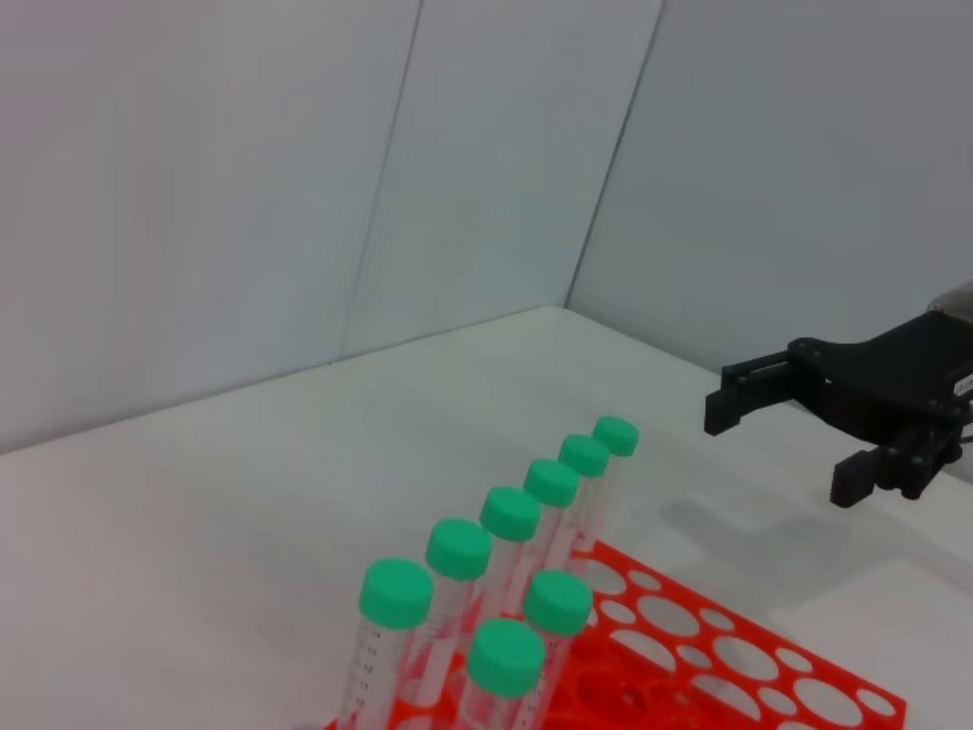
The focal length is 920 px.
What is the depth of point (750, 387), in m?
0.51
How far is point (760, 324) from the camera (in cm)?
93.7
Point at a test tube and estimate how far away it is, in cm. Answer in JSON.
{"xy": [505, 662], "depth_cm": 26.0}
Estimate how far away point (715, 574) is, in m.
0.57
